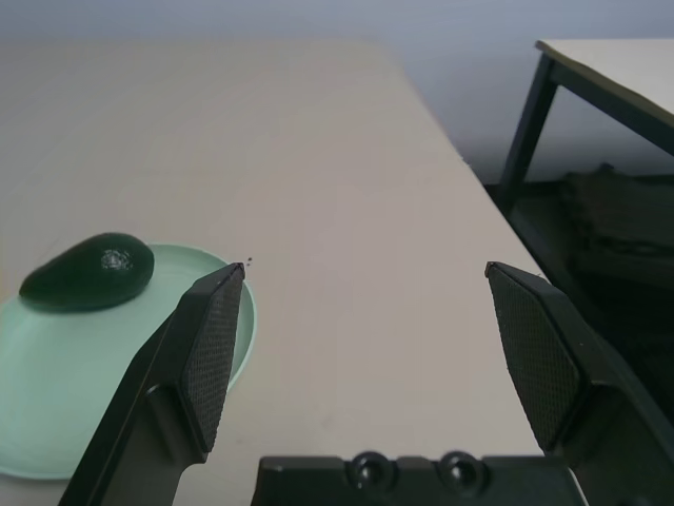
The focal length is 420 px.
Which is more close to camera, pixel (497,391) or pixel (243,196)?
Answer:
Pixel (497,391), I think.
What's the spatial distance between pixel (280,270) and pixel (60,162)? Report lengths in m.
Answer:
I get 0.302 metres.
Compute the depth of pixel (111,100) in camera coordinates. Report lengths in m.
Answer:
Roughly 0.579 metres.
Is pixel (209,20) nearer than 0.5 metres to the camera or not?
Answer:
No
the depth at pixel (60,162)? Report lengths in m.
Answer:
Around 0.456 metres.
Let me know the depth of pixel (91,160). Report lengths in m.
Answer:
0.461 metres.
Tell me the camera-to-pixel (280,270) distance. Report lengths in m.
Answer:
Pixel (280,270) sits about 0.348 metres away.
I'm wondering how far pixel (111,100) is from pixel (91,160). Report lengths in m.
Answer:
Around 0.167 metres.
